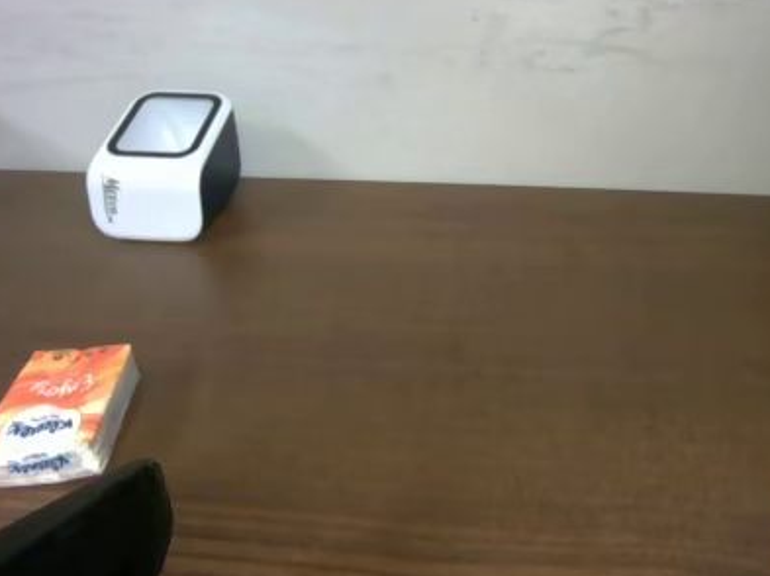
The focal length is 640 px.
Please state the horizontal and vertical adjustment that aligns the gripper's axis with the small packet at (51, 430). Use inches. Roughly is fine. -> Left by 8in, down by 5in.
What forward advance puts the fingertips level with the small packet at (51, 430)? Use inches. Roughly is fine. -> 6in.
